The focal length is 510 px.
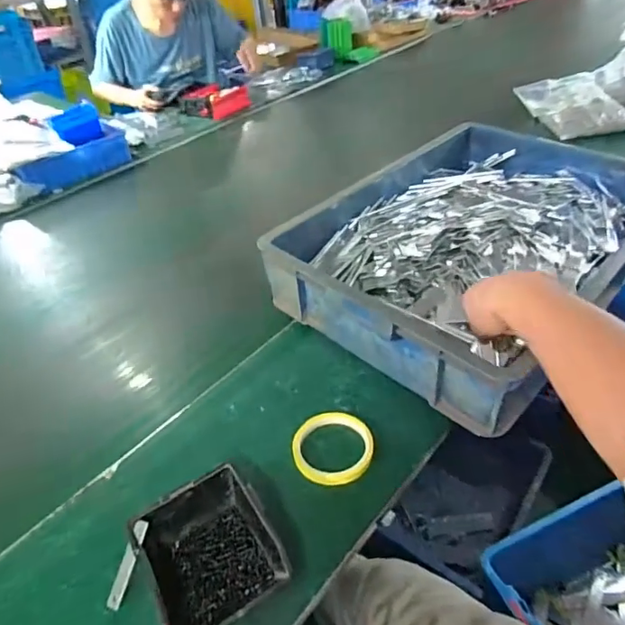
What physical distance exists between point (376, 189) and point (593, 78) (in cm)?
91.2

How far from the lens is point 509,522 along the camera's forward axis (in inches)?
46.48

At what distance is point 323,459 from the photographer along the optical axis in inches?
24.60

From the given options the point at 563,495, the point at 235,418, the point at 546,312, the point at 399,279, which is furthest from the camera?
the point at 563,495

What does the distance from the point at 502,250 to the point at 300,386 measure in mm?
395

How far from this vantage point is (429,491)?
121.5cm

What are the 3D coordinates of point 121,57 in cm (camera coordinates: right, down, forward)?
(-71.9, -96.1, 184.4)

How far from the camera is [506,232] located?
0.836 m

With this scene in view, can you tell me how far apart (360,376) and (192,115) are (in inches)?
48.38

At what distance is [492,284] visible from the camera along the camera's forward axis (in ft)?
1.821

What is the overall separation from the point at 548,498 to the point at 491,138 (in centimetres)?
78.7

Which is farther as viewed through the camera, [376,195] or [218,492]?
[376,195]

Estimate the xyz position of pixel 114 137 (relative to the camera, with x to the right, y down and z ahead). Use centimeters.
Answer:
(-53.8, -47.6, 134.8)

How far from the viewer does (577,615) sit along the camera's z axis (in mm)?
1090

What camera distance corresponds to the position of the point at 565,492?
1136mm

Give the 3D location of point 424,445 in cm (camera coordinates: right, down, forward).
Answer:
(13.8, 16.2, 64.3)

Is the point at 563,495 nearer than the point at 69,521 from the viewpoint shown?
No

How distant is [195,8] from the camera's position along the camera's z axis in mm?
1731

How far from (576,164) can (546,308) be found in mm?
574

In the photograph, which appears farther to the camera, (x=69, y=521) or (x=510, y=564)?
(x=510, y=564)

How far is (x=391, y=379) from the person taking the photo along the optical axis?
2.267ft

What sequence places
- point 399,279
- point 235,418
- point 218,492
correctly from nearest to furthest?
point 218,492
point 235,418
point 399,279

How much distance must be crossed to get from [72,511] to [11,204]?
0.917 meters
